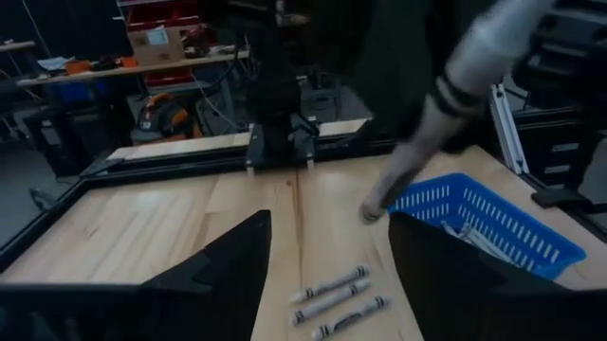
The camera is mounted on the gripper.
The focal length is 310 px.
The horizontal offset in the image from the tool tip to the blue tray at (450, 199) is 17.2 centimeters right.
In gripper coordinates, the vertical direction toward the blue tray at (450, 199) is down.
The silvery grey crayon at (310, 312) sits 22.0 centimeters from the gripper's fingertips.
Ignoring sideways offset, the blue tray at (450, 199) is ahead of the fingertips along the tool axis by 25.6 centimeters.
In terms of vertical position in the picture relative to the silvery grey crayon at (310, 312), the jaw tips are further up.
